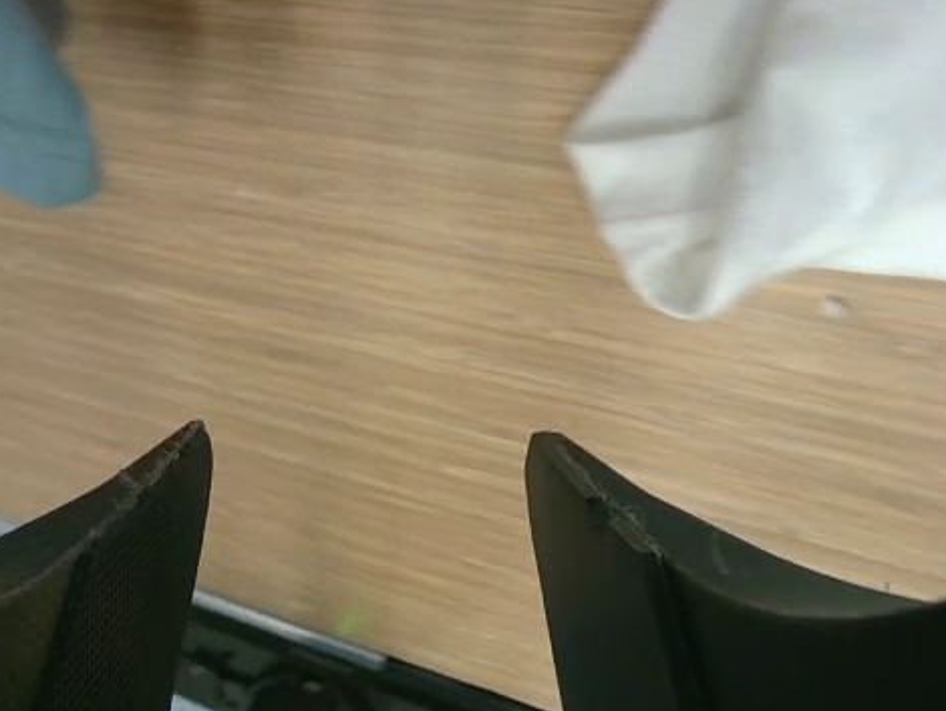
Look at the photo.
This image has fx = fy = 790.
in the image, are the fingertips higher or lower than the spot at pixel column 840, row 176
lower
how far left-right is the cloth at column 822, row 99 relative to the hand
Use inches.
right by 4.6
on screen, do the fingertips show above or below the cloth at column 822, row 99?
below
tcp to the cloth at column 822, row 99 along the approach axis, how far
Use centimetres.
9.6
